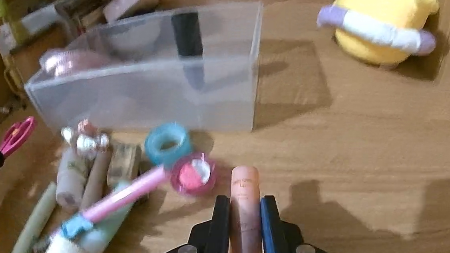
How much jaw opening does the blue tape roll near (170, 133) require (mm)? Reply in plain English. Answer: The true width of the blue tape roll near (170, 133) is 38 millimeters.
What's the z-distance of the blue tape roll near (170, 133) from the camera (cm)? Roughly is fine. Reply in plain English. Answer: The blue tape roll near (170, 133) is at a depth of 20 centimeters.
